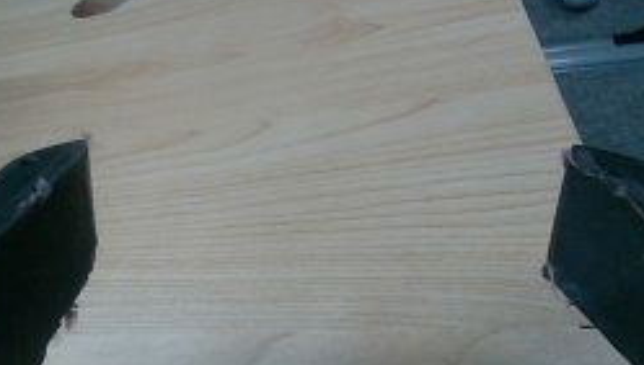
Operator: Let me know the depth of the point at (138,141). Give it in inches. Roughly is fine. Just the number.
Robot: 9
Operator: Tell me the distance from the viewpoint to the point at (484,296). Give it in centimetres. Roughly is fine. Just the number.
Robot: 16
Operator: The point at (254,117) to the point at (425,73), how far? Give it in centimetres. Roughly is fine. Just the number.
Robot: 7
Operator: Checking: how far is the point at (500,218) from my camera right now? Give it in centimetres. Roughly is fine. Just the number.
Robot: 17
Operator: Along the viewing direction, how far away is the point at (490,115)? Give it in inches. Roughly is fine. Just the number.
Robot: 8
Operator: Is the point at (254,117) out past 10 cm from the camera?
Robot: yes
